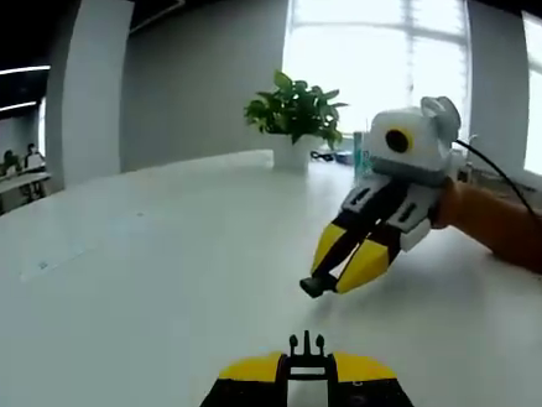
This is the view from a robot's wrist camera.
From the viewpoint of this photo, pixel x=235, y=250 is 29.8 cm away.
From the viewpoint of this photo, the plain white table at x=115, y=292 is 20.1 cm away.
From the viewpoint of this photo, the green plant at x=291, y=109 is 85.3 cm away.
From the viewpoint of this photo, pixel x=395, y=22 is 179.4 cm away.
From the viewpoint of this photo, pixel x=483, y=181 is 162.8 cm away.
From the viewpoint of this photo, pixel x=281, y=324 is 17.7 cm away.
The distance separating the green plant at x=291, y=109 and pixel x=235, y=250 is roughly 67.8 cm.
